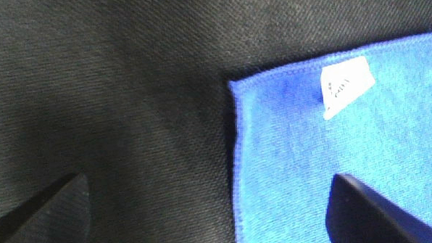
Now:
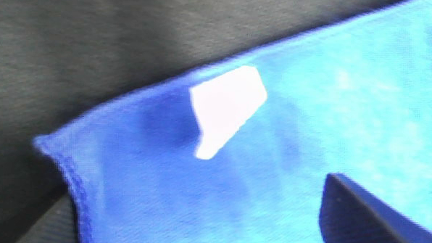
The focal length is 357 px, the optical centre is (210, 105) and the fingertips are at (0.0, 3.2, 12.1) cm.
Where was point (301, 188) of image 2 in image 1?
[385, 154]
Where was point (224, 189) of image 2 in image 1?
[328, 145]
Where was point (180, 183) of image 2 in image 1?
[298, 135]
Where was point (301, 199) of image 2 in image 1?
[383, 163]
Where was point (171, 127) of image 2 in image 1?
[299, 94]
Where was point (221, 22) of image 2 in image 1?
[344, 20]
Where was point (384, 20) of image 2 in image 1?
out of view
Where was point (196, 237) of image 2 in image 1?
[303, 178]
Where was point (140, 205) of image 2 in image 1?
[269, 145]
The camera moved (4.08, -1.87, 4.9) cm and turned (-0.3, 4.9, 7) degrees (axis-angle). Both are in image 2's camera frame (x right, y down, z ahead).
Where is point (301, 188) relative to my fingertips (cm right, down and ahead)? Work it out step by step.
Match in image 1: (385, 154)
Lens distortion: small
Corrected for the turn = (385, 154) rotated by (0.3, -4.9, -7) degrees = (353, 131)
Disparity in y = 131 - 188 = -57 px
Pixels from centre = 131 - 105 = 26 px
Depth = (focal length · move down - pixels from centre · move ahead) / disparity = (357 · (-1.87) - 26 · 4.9) / (-57) = (-667.59 - 127.4) / (-57) = -794.99 / (-57) = 13.9 cm
Right of the camera = (x - centre x) · depth / focal length = (301 - 210) · 13.9 / 357 = 3.5 cm
Down from the camera = (y - centre y) · depth / focal length = (188 - 105) · 13.9 / 357 = 3.2 cm
Offset = (right, down, depth) - fingertips = (3.5, 3.2, 13.9) - (0.0, 3.2, 12.1) = (3.5, 0.0, 1.8) cm
Would closing now pinch that exact spot? no
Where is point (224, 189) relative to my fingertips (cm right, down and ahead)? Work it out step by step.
Match in image 1: (328, 145)
Lens distortion: small
Corrected for the turn = (328, 145) rotated by (0.3, -4.9, -7) degrees = (299, 130)
Disparity in x = 299 - 224 = 75 px
Pixels from centre = 299 - 210 = 89 px
Depth = (focal length · move right - pixels from centre · move ahead) / disparity = (357 · 4.08 - 89 · 4.9) / 75 = (1456.56 - 436.1) / 75 = 1020.46 / 75 = 13.6 cm
Right of the camera = (x - centre x) · depth / focal length = (224 - 210) · 13.6 / 357 = 0.5 cm
Down from the camera = (y - centre y) · depth / focal length = (189 - 105) · 13.6 / 357 = 3.2 cm
Offset = (right, down, depth) - fingertips = (0.5, 3.2, 13.6) - (0.0, 3.2, 12.1) = (0.5, 0.0, 1.5) cm
Would closing now pinch that exact spot? maybe
